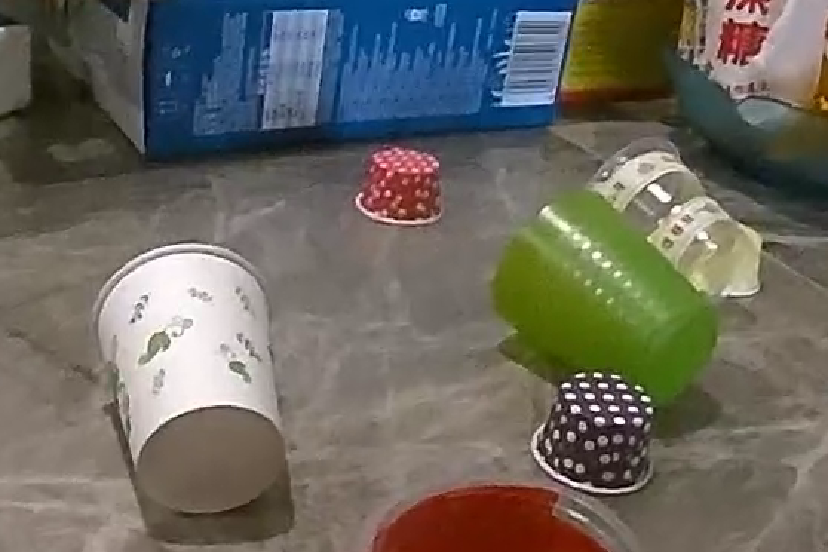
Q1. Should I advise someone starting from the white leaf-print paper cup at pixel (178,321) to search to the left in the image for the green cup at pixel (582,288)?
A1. No

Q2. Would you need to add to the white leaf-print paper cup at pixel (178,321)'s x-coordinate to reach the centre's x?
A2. Yes

